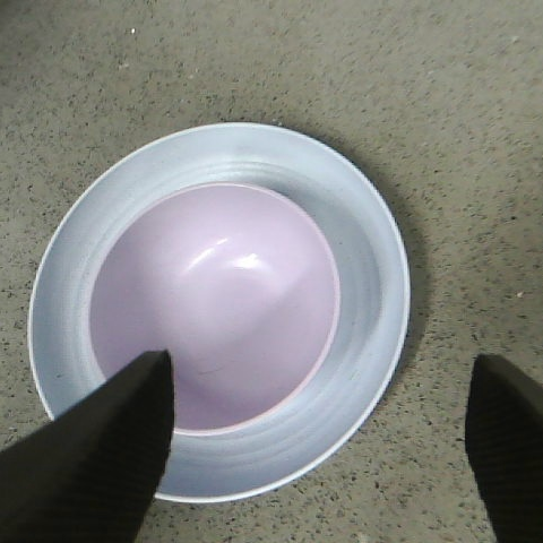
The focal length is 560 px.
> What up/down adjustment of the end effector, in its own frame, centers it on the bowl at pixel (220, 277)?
Go 2.7 inches down.
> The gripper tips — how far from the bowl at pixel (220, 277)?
Distance is 9.3 inches.
